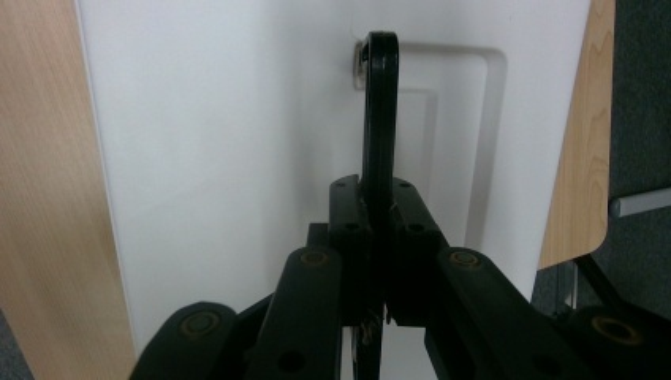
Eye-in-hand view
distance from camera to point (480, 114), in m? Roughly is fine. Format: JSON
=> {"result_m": 0.20}
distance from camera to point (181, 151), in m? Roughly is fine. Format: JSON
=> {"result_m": 0.19}
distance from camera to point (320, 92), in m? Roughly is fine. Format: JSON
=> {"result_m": 0.18}
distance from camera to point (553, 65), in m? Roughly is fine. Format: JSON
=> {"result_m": 0.20}
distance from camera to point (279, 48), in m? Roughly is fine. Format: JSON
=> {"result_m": 0.18}
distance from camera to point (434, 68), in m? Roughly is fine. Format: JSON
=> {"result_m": 0.19}
